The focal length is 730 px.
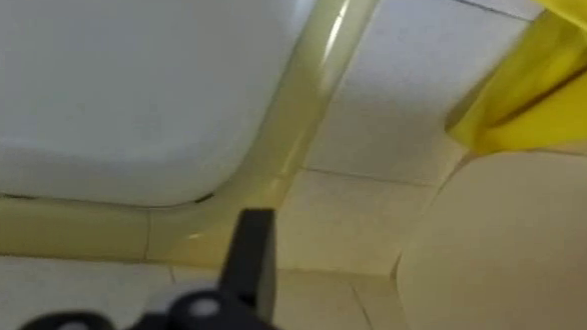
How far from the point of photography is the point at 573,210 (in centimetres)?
46.1

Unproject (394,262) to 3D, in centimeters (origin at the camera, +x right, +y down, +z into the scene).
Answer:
(6.2, 6.0, 44.7)

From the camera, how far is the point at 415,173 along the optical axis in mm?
404

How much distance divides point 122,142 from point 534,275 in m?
0.291

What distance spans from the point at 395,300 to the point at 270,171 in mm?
121

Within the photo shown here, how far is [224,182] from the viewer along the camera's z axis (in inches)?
15.38

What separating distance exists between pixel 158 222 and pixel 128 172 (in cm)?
3.2

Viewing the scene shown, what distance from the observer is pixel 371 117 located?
14.64 inches

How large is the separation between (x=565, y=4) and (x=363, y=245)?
7.18 inches

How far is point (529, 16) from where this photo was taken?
1.177ft

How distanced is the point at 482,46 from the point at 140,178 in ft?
0.603

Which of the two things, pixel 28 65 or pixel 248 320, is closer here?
pixel 248 320

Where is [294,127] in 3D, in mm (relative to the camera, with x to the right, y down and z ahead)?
(1, -19, 368)

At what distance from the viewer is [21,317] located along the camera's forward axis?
33.2cm

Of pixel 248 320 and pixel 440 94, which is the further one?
pixel 440 94

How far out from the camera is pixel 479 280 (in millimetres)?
479

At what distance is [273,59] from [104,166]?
0.324 feet

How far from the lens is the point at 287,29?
1.134ft

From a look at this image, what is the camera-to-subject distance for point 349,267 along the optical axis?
439 mm

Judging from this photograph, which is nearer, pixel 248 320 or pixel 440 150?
pixel 248 320

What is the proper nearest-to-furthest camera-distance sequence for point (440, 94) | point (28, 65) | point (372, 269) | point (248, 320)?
point (248, 320)
point (28, 65)
point (440, 94)
point (372, 269)

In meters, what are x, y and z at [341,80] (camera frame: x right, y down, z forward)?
(0.023, -0.041, 0.354)

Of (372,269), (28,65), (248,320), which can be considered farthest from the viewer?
(372,269)
